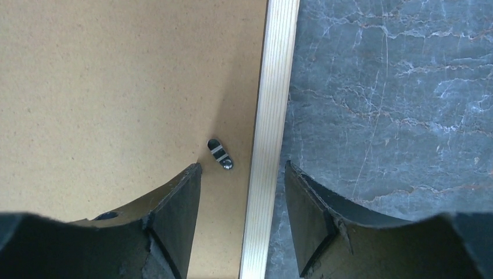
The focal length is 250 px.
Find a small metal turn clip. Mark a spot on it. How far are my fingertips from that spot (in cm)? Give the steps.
Where the fingertips would meet: pixel (242, 168), depth ≈ 15.0 cm
Small metal turn clip: pixel (214, 145), depth ≈ 15.8 cm
Forward = object depth − fingertip depth = 15.8 − 15.0 = 0.8 cm
Right of the fingertips ≈ -1.7 cm
Down from the fingertips ≈ -1.3 cm
Distance = √(forward² + right² + down²) = √(0.8² + (-1.7)² + (-1.3)²) = 2.3 cm
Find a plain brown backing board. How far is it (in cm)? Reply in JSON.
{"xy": [129, 74], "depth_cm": 14.8}
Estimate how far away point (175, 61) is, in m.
0.149
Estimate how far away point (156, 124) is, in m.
0.155
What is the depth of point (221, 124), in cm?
15.8
